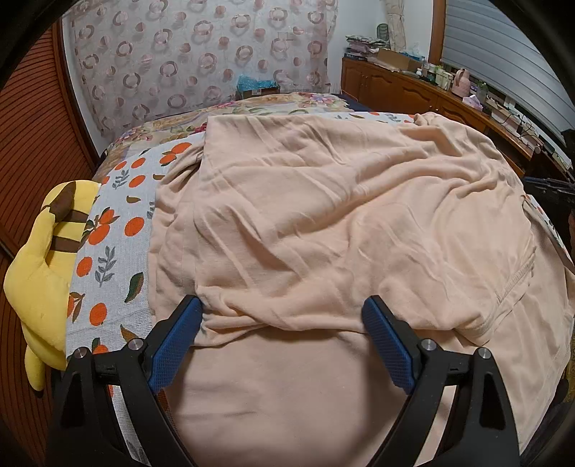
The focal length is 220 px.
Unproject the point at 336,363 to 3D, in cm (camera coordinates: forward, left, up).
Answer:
(9.6, -2.7, -6.0)

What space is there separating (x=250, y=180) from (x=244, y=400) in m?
0.13

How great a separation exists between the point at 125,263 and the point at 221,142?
0.13 metres

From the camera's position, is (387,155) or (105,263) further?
(387,155)

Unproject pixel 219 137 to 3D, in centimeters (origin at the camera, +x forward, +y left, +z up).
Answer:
(18.1, 5.7, 9.5)

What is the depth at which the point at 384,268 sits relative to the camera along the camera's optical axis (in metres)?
0.12

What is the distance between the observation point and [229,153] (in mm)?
168

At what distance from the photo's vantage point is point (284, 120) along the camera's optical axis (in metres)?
0.19

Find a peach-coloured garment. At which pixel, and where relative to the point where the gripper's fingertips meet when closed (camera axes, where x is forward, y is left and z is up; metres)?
(323,216), offset (0.005, -0.026, 0.050)

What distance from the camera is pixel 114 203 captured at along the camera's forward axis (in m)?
0.17

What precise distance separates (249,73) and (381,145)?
6.204ft

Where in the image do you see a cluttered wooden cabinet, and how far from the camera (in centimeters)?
(395, 86), 121.0 centimeters

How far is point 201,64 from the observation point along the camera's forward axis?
126.7 centimetres

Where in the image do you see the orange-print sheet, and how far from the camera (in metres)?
[119, 230], 0.153 metres

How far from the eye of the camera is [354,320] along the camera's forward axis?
10.7 cm

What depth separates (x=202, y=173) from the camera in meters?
0.15

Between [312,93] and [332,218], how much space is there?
138.4 cm

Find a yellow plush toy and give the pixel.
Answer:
[40, 259]

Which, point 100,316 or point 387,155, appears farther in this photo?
point 387,155

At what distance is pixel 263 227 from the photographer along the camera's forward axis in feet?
0.40

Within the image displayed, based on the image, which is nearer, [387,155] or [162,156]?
[387,155]
